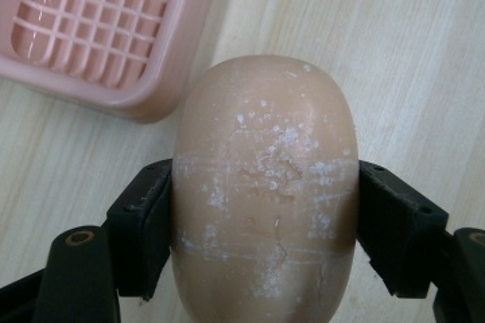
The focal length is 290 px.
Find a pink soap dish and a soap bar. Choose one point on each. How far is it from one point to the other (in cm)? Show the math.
Pink soap dish: at (101, 51), depth ≈ 13.4 cm
Soap bar: at (266, 162), depth ≈ 7.4 cm
Offset across the image ≈ 8.6 cm
Depth offset = 13.4 − 7.4 = 6.0 cm
Total distance = √(offset across the image² + depth offset²) = √(8.6² + 6.0²) = 10.5 cm
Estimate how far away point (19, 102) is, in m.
0.150
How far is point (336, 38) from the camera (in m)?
0.148
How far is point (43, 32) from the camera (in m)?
0.134
